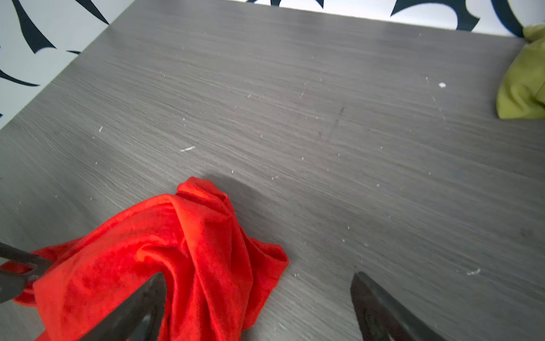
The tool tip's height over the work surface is 0.12 m.
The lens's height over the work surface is 0.22 m.
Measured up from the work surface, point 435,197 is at 0.00 m.
